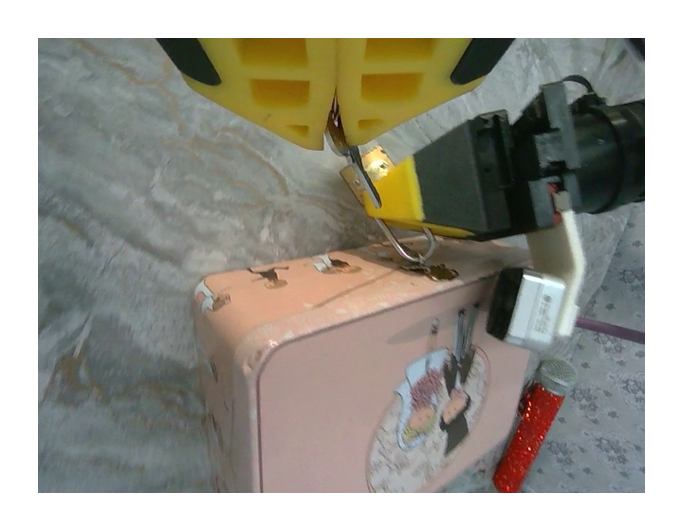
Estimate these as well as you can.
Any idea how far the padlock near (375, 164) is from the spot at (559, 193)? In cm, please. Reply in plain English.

The distance is about 9.0 cm.

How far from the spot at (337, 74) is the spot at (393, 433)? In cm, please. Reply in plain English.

Somewhere around 19.4 cm.

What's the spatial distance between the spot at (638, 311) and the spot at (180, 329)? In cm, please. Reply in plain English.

I get 69.5 cm.

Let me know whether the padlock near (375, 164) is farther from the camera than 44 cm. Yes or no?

no

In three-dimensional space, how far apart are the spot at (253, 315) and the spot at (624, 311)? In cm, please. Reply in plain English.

Approximately 68.4 cm.

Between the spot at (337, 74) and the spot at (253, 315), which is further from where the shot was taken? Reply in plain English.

The spot at (253, 315) is deeper.

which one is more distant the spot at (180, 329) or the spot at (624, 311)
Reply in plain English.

The spot at (624, 311) is deeper.

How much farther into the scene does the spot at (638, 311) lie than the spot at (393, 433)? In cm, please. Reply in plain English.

Roughly 39.1 cm farther from the camera.

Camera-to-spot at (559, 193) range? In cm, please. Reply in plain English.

16.0 cm.

